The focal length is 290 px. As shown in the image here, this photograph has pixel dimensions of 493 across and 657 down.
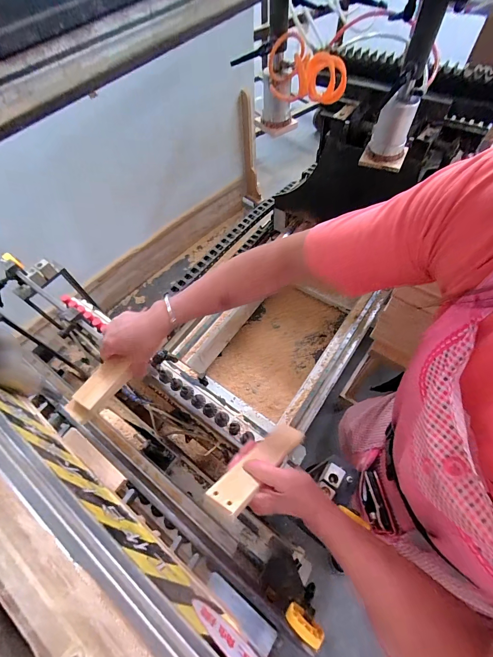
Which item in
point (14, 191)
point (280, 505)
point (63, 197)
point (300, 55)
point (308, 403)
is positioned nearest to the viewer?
point (280, 505)

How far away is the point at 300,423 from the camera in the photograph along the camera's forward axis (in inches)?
43.00

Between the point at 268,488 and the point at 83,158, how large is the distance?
5.014ft

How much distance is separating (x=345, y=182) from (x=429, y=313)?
0.943 meters

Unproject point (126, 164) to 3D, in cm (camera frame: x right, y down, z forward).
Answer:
(-60.1, -82.2, 147.4)

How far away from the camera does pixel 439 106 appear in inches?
40.20

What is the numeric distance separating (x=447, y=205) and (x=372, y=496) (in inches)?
16.51

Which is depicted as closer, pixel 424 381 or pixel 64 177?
pixel 424 381

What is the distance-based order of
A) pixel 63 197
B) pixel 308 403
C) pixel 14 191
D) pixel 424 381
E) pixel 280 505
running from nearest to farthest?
pixel 424 381 → pixel 280 505 → pixel 308 403 → pixel 14 191 → pixel 63 197

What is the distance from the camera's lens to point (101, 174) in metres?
1.456

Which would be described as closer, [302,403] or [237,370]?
[302,403]

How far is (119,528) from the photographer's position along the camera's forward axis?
0.300 meters

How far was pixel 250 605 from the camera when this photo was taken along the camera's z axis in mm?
370

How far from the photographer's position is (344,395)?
1205 mm

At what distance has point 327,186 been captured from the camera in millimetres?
1401

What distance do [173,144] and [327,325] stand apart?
1239mm

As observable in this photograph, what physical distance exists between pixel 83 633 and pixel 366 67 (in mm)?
1635

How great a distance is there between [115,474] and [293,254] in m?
0.421

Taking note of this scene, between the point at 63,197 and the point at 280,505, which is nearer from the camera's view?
the point at 280,505

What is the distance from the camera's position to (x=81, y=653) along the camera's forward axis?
17.3 centimetres

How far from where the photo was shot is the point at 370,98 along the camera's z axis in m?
1.178

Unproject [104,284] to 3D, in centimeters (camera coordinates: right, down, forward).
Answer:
(-76.5, -24.0, 158.8)

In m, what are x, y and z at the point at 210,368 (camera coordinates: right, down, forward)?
(-0.185, 0.204, 1.498)
